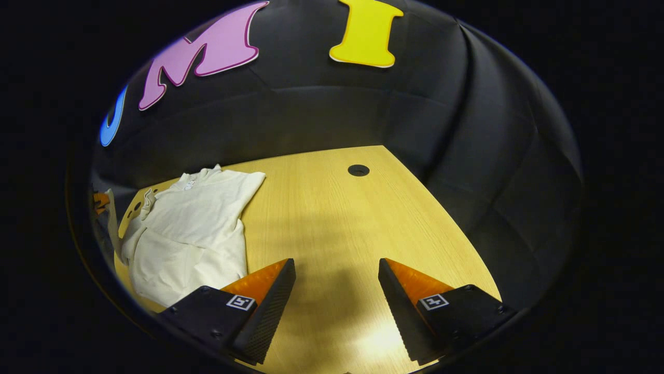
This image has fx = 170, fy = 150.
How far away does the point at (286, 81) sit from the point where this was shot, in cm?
29 cm, roughly.
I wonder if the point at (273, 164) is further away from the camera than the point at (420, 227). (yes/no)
yes
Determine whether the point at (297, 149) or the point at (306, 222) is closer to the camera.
The point at (306, 222) sits closer.
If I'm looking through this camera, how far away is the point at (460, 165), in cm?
Looks like 40 cm.
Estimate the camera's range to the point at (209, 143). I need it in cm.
Close to 35 cm.
